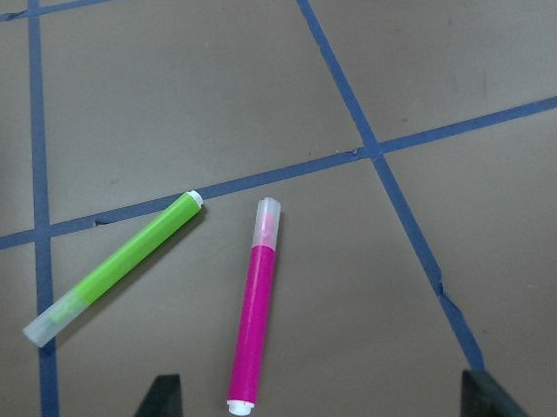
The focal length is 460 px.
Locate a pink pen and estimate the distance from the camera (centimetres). 253,308, 27.3 cm
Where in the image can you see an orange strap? I can't answer that: there isn't an orange strap in the photo.
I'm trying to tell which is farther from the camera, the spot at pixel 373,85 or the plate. I don't see any plate in this image.
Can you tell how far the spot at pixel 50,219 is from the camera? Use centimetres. About 32.1 cm.
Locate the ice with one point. I don't see any ice in this image.
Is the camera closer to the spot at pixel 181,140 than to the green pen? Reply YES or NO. NO
